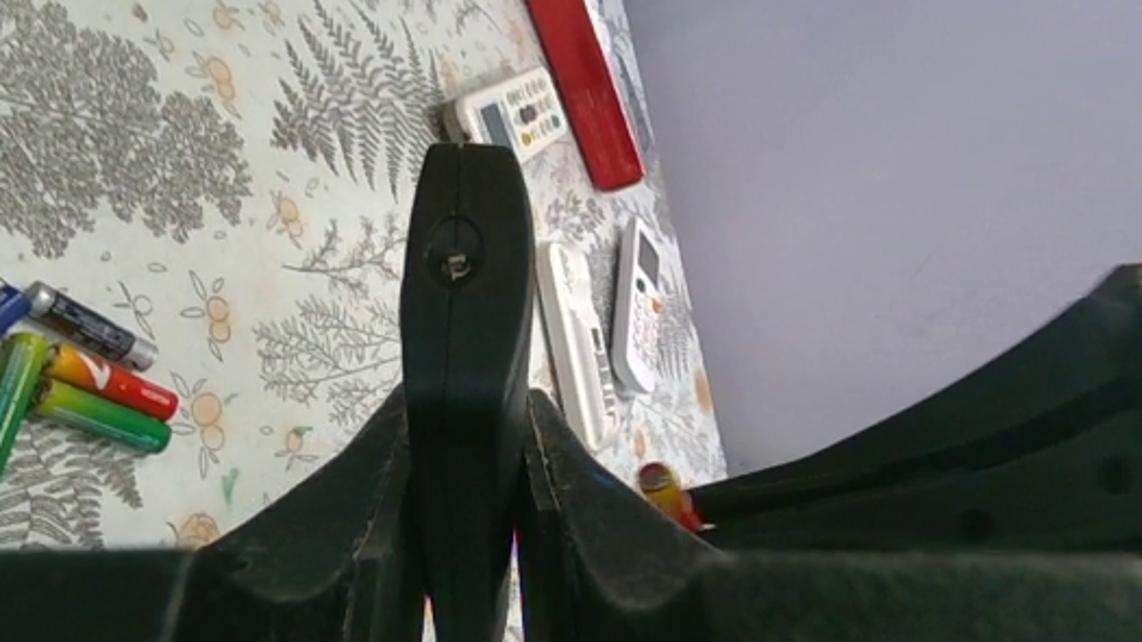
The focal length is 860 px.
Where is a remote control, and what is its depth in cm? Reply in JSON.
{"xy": [636, 297], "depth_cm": 61.8}
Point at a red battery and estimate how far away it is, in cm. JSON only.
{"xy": [70, 366], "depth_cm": 24.1}
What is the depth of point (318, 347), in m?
0.347
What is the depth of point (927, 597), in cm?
3.3
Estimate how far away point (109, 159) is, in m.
0.279
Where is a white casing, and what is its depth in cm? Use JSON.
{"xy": [525, 105], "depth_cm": 51.5}
